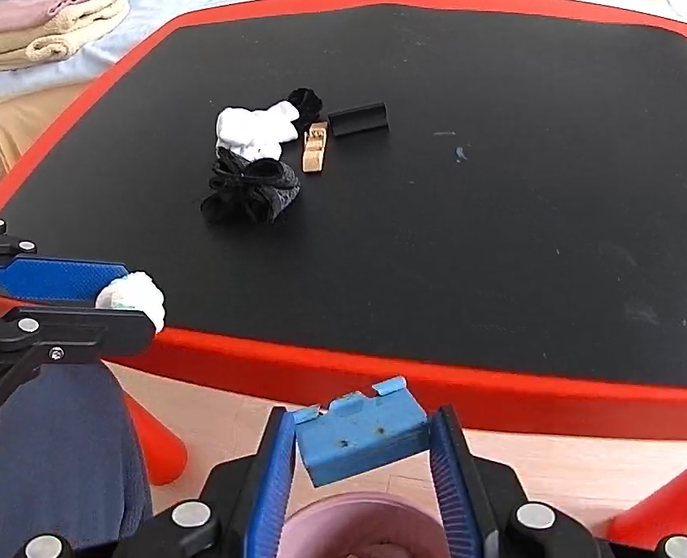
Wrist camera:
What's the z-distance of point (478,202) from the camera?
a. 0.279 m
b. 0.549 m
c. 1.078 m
a
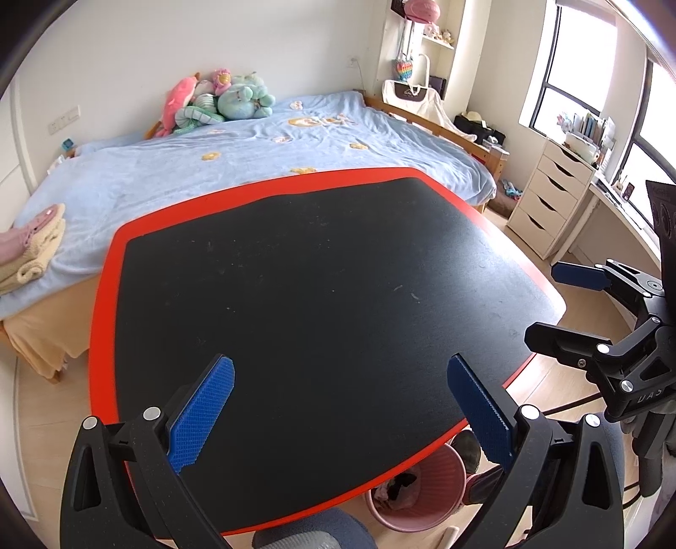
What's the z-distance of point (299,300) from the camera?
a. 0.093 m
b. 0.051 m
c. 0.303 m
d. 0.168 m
c
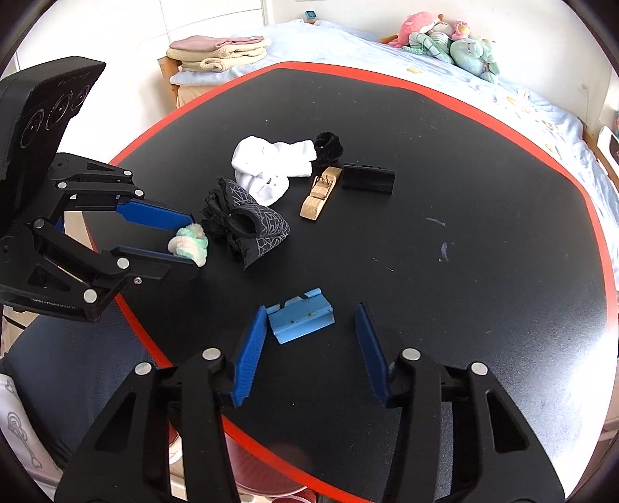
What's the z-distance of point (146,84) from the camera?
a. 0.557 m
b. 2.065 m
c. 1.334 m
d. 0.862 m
d
